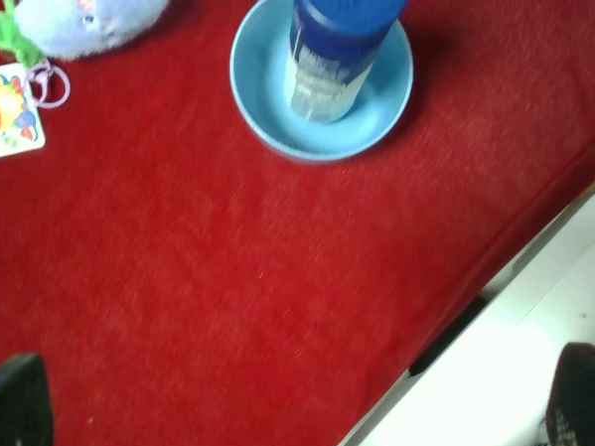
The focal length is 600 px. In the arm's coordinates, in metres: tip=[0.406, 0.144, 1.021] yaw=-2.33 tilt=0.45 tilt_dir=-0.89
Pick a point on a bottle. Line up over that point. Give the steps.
Bottle: pixel (338, 35)
Spot straight below the gripper: (259, 301)
Offset right in the picture ≈ 0.030 m
Offset up in the picture ≈ 0.124 m
Picture right, in the arm's axes = (cos(yaw), sin(yaw)) = (cos(-2.33), sin(-2.33)) = (-0.688, -0.725)
Picture up, in the arm's axes = (-sin(yaw), cos(yaw)) = (0.725, -0.688)
Move = offset right · picture right + offset up · picture up = 0.030 · (-0.688, -0.725) + 0.124 · (0.725, -0.688) = (0.069, -0.107) m
New position = tip + move = (0.406, 0.144) + (0.069, -0.107) = (0.475, 0.037) m
Length of the move = √(0.069² + (-0.107)²) = 0.127 m
Already lined up (within 0.02 m)? 0.127 ≥ 0.02, so no
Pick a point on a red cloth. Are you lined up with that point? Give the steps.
Red cloth: pixel (223, 298)
Spot straight below the gripper: (259, 301)
Offset right in the picture ≈ -0.025 m
Offset up in the picture ≈ 0.002 m
Picture right, in the arm's axes = (cos(yaw), sin(yaw)) = (cos(-2.33), sin(-2.33)) = (-0.688, -0.725)
Picture up, in the arm's axes = (-sin(yaw), cos(yaw)) = (0.725, -0.688)
Move = offset right · picture right + offset up · picture up = -0.025 · (-0.688, -0.725) + 0.002 · (0.725, -0.688) = (0.019, 0.017) m
New position = tip + move = (0.406, 0.144) + (0.019, 0.017) = (0.425, 0.161) m
Length of the move = √(0.019² + 0.017²) = 0.025 m
Lined up (within 0.02 m)? 0.025 ≥ 0.02, so no
